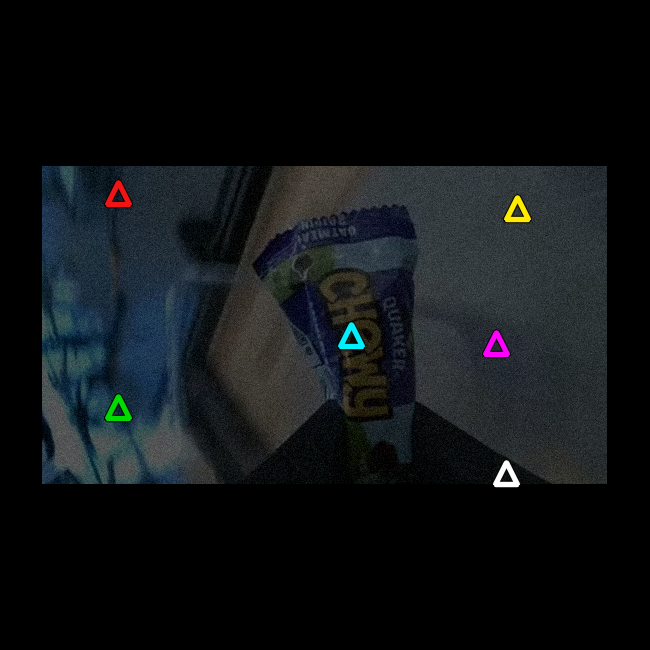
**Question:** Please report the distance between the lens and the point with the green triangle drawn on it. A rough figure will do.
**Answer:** roughly 3104 millimeters

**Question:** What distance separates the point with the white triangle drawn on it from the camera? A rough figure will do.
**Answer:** roughly 66 millimeters

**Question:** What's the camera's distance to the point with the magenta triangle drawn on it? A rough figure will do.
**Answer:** roughly 239 millimeters

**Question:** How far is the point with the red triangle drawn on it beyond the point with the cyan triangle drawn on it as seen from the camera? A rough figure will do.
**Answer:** roughly 2654 millimeters

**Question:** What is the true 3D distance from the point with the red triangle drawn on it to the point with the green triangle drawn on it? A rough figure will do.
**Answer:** roughly 1496 millimeters

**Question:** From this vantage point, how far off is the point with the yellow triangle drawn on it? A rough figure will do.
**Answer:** roughly 227 millimeters

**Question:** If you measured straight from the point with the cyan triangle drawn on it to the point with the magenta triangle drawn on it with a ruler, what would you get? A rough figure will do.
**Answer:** roughly 175 millimeters

